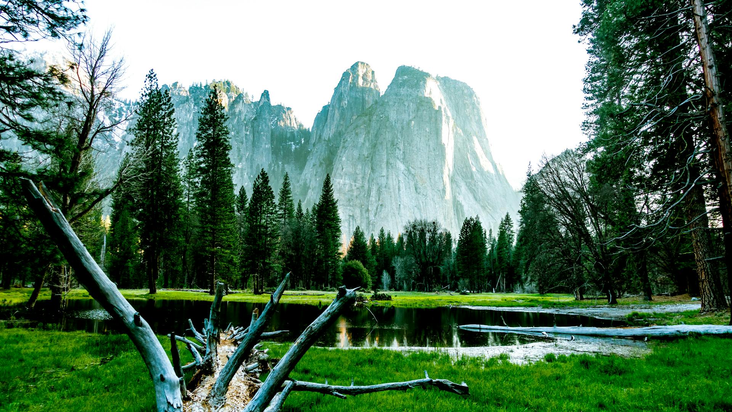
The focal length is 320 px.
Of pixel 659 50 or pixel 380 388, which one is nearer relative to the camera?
pixel 380 388

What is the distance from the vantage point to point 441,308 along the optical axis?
32688 millimetres

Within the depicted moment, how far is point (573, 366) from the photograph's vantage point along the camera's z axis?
773 cm

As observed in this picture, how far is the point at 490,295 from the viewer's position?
57125 millimetres

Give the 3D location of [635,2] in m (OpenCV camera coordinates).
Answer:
(8.79, -6.63, 10.46)

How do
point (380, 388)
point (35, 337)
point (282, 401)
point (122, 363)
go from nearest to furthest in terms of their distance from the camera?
1. point (282, 401)
2. point (380, 388)
3. point (122, 363)
4. point (35, 337)

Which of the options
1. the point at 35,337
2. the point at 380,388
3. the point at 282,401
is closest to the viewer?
the point at 282,401

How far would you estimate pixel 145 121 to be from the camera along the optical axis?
111ft

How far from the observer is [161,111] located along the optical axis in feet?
115

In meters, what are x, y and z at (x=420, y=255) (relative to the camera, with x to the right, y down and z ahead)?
(11.51, 10.58, 67.94)

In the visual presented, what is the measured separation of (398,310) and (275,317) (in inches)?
500

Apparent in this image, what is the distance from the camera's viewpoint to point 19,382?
6469mm

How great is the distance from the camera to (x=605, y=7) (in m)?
16.2

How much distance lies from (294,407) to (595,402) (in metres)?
4.93

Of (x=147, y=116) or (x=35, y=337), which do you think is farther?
(x=147, y=116)

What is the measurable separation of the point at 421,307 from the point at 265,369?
27.8 meters

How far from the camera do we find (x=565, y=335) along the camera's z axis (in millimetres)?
13773

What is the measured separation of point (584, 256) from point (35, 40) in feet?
113

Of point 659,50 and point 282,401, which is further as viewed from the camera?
point 659,50

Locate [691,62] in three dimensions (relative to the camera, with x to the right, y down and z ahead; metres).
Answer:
(8.85, -3.91, 8.72)

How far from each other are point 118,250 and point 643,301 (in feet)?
231

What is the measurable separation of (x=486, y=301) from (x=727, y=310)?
91.8 feet

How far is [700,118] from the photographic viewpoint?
812 cm
